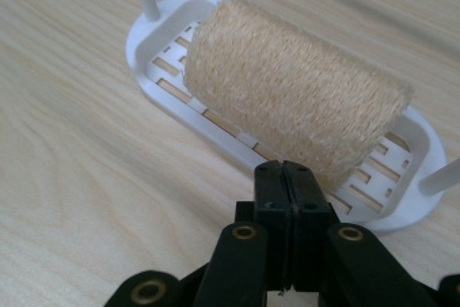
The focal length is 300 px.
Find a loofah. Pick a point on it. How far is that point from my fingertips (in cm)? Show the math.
Where the fingertips would meet: at (273, 180), depth ~ 11.2 cm
Loofah: at (311, 99), depth ~ 10.2 cm
Ahead = object depth - fingertip depth = 10.2 - 11.2 = -1.0 cm
Right of the fingertips ~ 1.2 cm
Down from the fingertips ~ -2.8 cm
Straight-line distance = sqrt(ahead**2 + right**2 + down**2) = sqrt((-1.0)**2 + 1.2**2 + (-2.8)**2) = 3.2 cm
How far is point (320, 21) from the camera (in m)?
0.175
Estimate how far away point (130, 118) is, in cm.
15.1
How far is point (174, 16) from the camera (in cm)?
15.7
